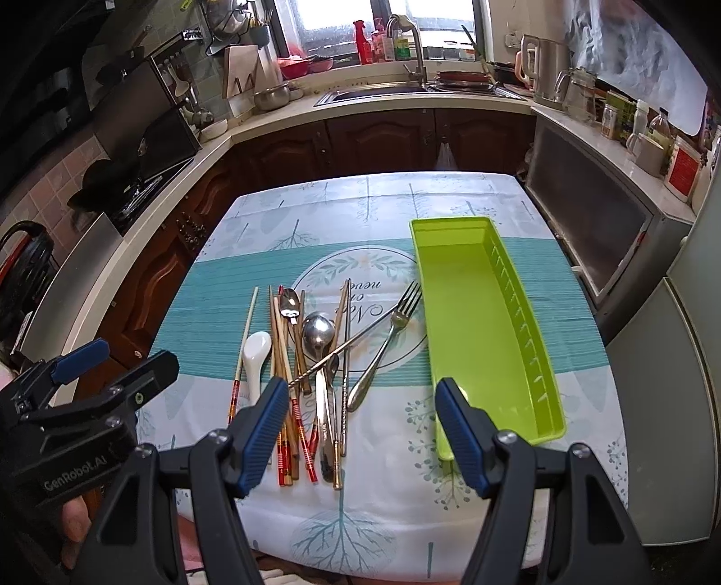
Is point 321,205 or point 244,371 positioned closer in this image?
point 244,371

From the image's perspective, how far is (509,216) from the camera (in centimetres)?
41.4

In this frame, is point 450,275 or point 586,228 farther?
point 586,228

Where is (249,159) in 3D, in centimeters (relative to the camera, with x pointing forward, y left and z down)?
(84.7, 41.5, -56.0)

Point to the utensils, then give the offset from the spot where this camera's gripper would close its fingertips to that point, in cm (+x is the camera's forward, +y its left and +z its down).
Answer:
(315, 356), offset (18.1, 5.4, 1.6)

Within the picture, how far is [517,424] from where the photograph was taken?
224 mm

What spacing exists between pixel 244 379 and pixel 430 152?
91.0cm

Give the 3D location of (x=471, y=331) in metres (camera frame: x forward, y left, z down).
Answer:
(0.295, -0.125, 0.024)

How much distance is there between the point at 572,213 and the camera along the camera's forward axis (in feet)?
1.955

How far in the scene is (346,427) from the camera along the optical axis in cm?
25.7

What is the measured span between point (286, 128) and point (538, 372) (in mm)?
967

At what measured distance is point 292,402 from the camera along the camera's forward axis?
27.0 centimetres

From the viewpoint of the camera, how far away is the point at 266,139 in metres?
0.790

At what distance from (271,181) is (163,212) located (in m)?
0.512

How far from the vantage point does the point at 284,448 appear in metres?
0.245

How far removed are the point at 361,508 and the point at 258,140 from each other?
104.5 cm

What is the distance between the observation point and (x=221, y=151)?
719 mm
